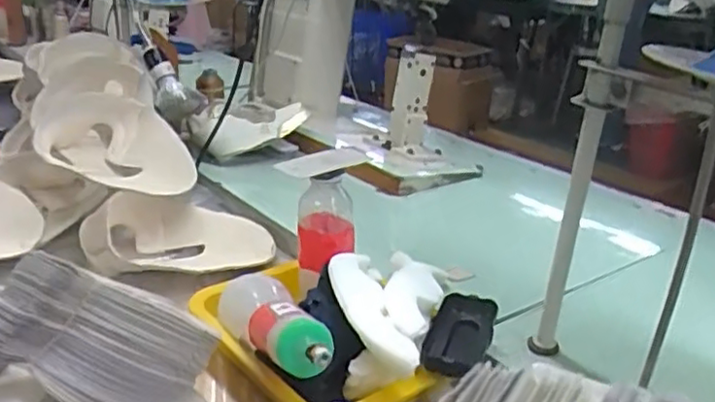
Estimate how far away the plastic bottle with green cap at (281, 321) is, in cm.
60.9
